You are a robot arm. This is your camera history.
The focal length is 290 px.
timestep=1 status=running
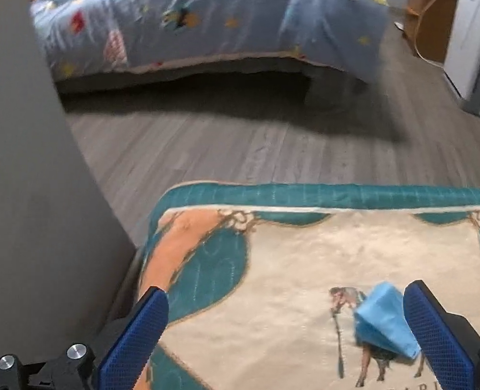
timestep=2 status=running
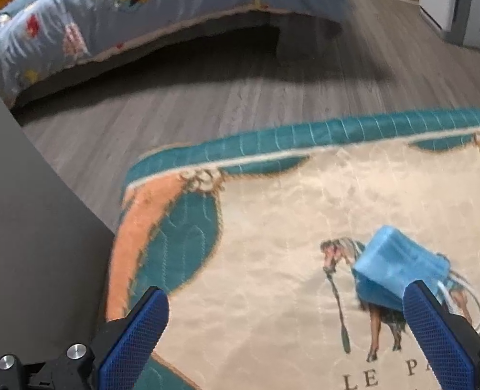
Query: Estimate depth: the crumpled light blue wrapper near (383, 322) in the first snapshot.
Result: 21.9 cm
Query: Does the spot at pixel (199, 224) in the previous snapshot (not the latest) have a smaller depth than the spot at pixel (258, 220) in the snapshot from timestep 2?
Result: no
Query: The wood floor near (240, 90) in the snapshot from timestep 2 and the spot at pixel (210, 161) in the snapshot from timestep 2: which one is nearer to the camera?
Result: the spot at pixel (210, 161) in the snapshot from timestep 2
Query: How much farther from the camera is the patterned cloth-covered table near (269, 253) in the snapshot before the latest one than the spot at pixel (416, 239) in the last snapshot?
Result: 10.1 cm
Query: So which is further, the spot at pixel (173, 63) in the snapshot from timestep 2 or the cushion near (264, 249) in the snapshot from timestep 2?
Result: the spot at pixel (173, 63) in the snapshot from timestep 2
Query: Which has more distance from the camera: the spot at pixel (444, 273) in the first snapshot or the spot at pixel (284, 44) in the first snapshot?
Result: the spot at pixel (284, 44) in the first snapshot
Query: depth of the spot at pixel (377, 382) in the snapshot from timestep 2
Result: 16.3 cm
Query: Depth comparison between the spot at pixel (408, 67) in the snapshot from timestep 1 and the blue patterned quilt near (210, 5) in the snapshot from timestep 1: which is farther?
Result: the spot at pixel (408, 67) in the snapshot from timestep 1
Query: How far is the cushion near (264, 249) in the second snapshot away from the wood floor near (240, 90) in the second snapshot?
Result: 65.5 cm
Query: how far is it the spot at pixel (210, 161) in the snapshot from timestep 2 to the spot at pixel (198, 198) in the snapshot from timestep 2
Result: 4.4 cm
